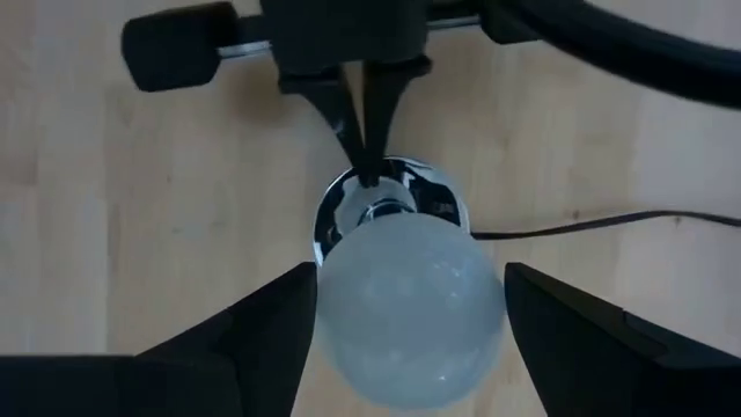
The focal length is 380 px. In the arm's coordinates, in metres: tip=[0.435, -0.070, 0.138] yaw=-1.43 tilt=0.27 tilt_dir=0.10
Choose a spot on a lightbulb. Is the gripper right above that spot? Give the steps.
Lightbulb: at (408, 294)
Spot straight below the gripper: (410, 274)
Gap right in the picture ≈ -0.001 m
Gap up in the picture ≈ -0.005 m
Picture right, in the arm's axes = (cos(yaw), sin(yaw)) = (cos(-1.43), sin(-1.43)) = (0.140, -0.990)
Picture up, in the arm's axes = (-sin(yaw), cos(yaw)) = (0.990, 0.140)
Move = gap right * picture right + gap up * picture up = -0.001 * (0.140, -0.990) + (-0.005) * (0.990, 0.140) = (-0.005, 0.000) m
Target = tip + move = (0.435, -0.070) + (-0.005, 0.000) = (0.430, -0.070) m
Length of the move = sqrt((-0.005)^2 + 0.000^2) = 0.005 m
Lined up (within 0.02 m)? 0.005 < 0.02, so yes
